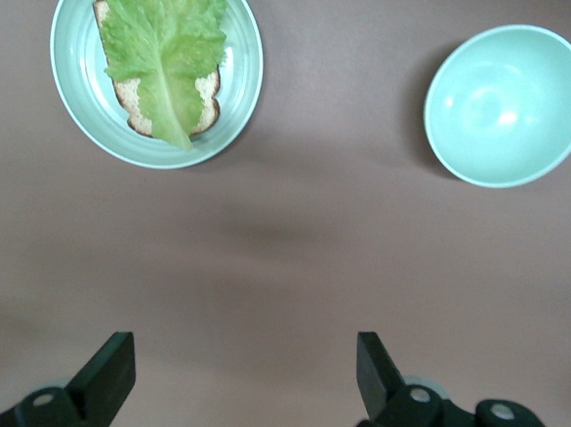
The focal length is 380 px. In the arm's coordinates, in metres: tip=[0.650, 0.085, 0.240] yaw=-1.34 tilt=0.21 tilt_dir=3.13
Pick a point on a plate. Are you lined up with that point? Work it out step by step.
Plate: pixel (77, 56)
Spot straight below the gripper: (272, 189)
Error right in the image: about -0.183 m
Error up in the image: about 0.138 m
Image right, in the arm's axes = (cos(yaw), sin(yaw)) = (cos(-1.34), sin(-1.34)) = (0.229, -0.973)
Image up, in the arm's axes = (-sin(yaw), cos(yaw)) = (0.973, 0.229)
Move = error right * image right + error up * image up = -0.183 * (0.229, -0.973) + 0.138 * (0.973, 0.229) = (0.092, 0.210) m
Goal = tip + move = (0.650, 0.085) + (0.092, 0.210) = (0.742, 0.295) m
Distance to move = sqrt(0.092^2 + 0.210^2) = 0.229 m
Lined up (within 0.02 m)? 0.229 >= 0.02, so no
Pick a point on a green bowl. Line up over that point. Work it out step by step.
Green bowl: pixel (503, 107)
Spot straight below the gripper: (272, 189)
Error right in the image: about 0.223 m
Error up in the image: about 0.082 m
Image right, in the arm's axes = (cos(yaw), sin(yaw)) = (cos(-1.34), sin(-1.34)) = (0.229, -0.973)
Image up, in the arm's axes = (-sin(yaw), cos(yaw)) = (0.973, 0.229)
Move = error right * image right + error up * image up = 0.223 * (0.229, -0.973) + 0.082 * (0.973, 0.229) = (0.131, -0.198) m
Goal = tip + move = (0.650, 0.085) + (0.131, -0.198) = (0.781, -0.113) m
Distance to move = sqrt(0.131^2 + (-0.198)^2) = 0.237 m
Already lined up (within 0.02 m)? 0.237 >= 0.02, so no
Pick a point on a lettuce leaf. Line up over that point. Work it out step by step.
Lettuce leaf: pixel (164, 37)
Spot straight below the gripper: (272, 189)
Error right in the image: about -0.091 m
Error up in the image: about 0.149 m
Image right, in the arm's axes = (cos(yaw), sin(yaw)) = (cos(-1.34), sin(-1.34)) = (0.229, -0.973)
Image up, in the arm's axes = (-sin(yaw), cos(yaw)) = (0.973, 0.229)
Move = error right * image right + error up * image up = -0.091 * (0.229, -0.973) + 0.149 * (0.973, 0.229) = (0.124, 0.123) m
Goal = tip + move = (0.650, 0.085) + (0.124, 0.123) = (0.774, 0.208) m
Distance to move = sqrt(0.124^2 + 0.123^2) = 0.175 m
Already lined up (within 0.02 m)? 0.175 >= 0.02, so no
